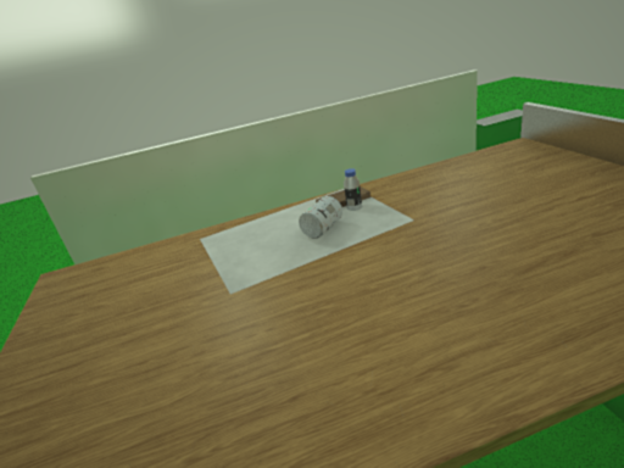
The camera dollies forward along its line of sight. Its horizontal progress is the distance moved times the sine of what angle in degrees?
62
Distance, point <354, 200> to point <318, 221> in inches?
6.9
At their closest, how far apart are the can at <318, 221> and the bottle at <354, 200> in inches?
2.5
